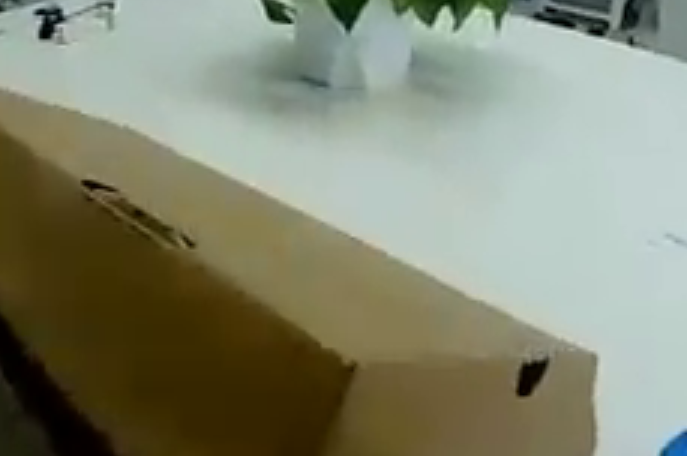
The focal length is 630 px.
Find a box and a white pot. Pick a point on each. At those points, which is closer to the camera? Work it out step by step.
Box: pixel (292, 385), depth: about 8.8 cm
White pot: pixel (364, 58), depth: about 70.5 cm
Depths: 8.8 < 70.5
Closer: box
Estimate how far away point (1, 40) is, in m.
1.123
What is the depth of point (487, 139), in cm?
59.6
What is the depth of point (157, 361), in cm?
10.4
